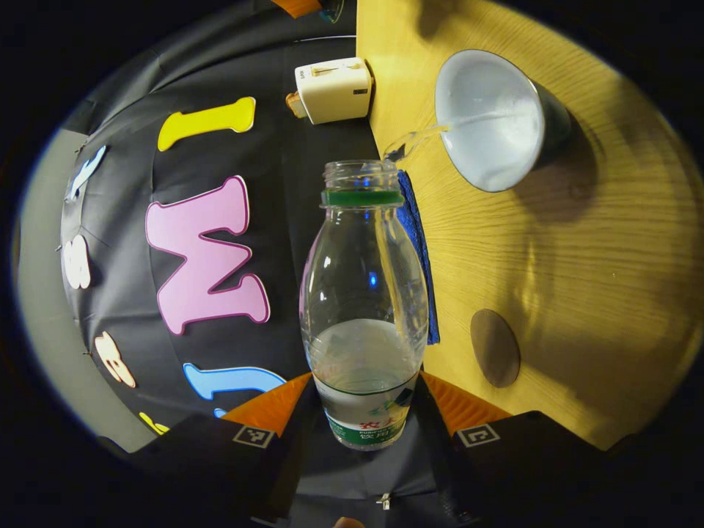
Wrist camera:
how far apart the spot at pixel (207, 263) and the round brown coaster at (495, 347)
about 56.0 cm
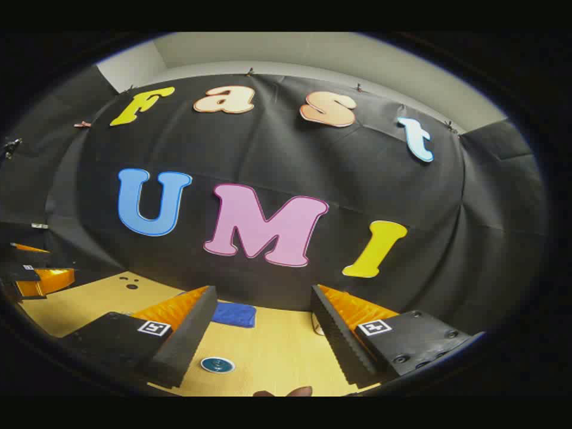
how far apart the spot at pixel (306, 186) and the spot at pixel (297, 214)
about 10.4 cm
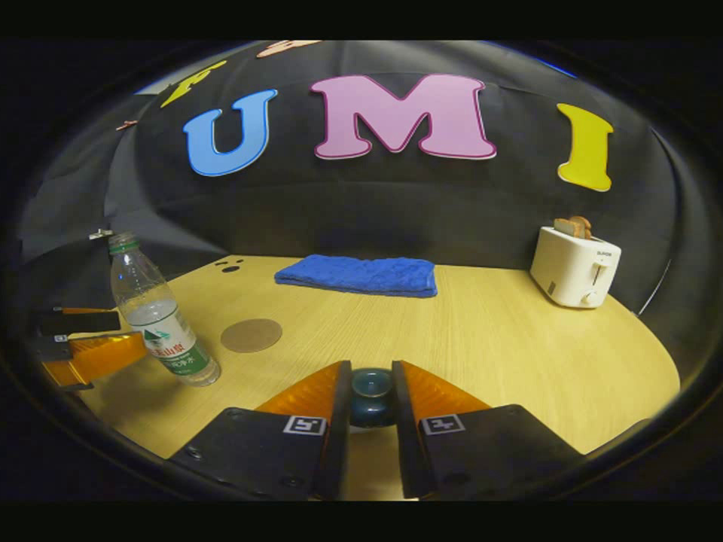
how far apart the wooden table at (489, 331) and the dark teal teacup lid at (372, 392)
about 26.6 cm
